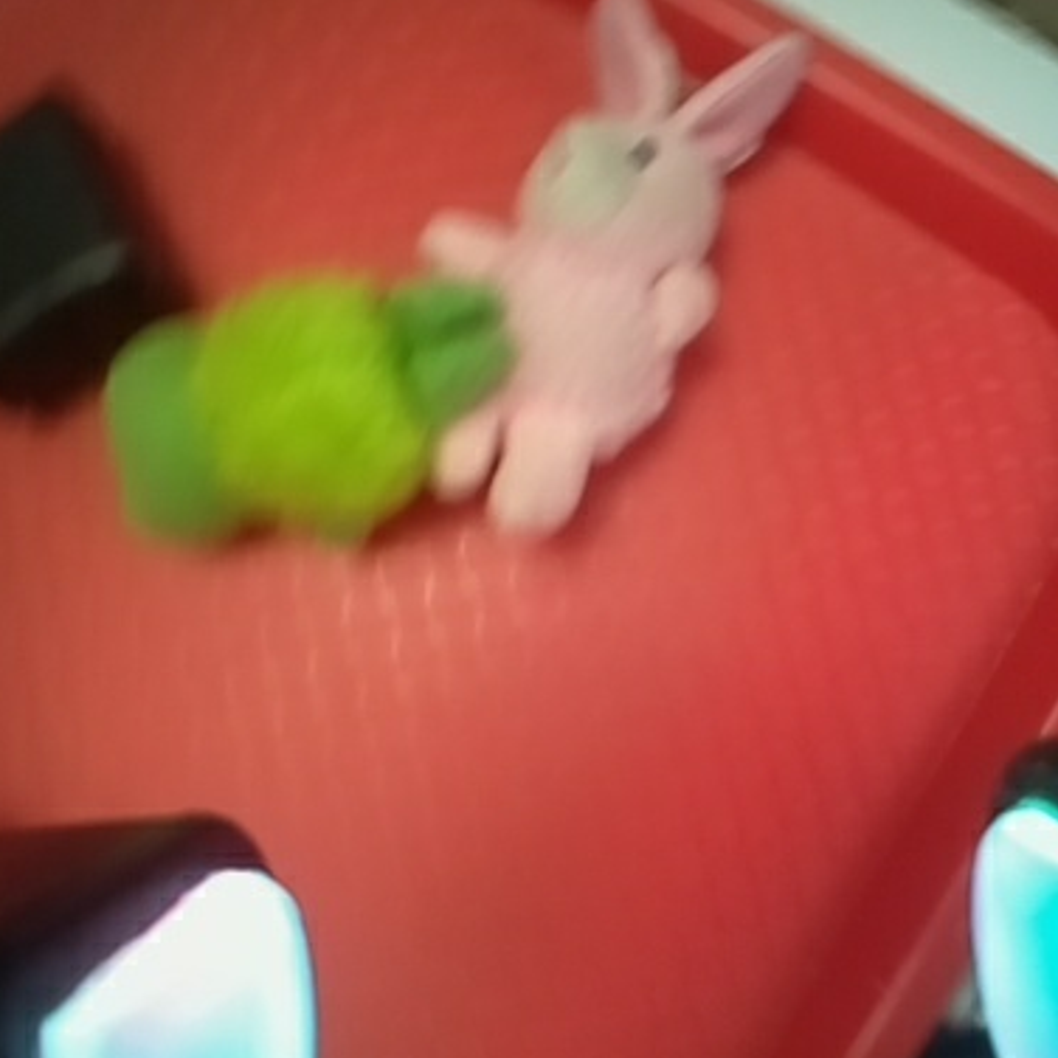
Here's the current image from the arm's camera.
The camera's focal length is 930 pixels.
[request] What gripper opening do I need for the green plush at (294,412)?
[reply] approximately 4.2 cm
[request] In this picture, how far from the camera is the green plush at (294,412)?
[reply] approximately 14.3 cm
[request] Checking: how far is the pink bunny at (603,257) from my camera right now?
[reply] approximately 15.5 cm
